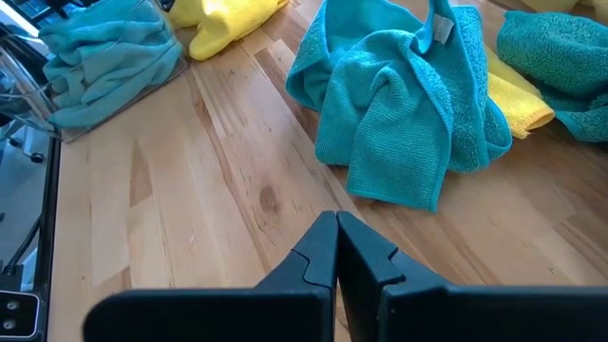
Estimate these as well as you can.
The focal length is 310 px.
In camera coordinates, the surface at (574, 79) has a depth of 0.224 m.
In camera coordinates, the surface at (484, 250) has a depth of 0.218 m.
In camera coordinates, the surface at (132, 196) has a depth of 0.356 m.
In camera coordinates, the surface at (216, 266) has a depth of 0.277 m.
